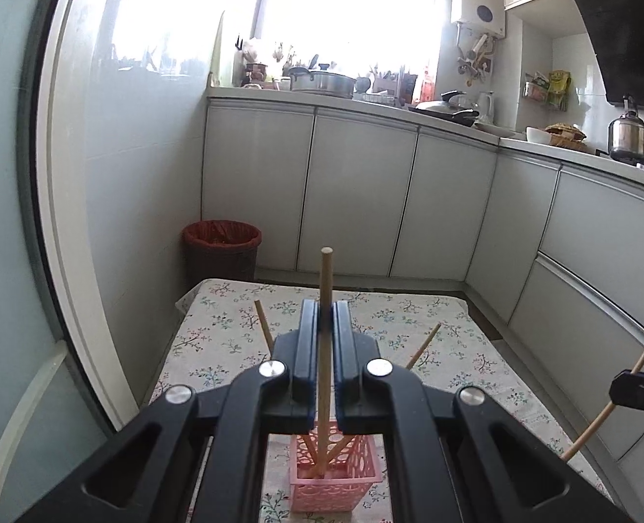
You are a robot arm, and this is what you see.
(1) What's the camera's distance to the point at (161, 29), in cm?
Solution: It's about 44.8 centimetres away.
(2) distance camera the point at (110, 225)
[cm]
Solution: Depth: 47.6 centimetres.
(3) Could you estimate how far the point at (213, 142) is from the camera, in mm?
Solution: The camera is 985 millimetres from the point at (213, 142).
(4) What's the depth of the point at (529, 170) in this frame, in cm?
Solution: Its depth is about 90.5 centimetres.
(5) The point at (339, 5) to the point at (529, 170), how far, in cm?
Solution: About 138.0 centimetres, straight-line.
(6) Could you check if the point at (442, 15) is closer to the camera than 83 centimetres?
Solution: no
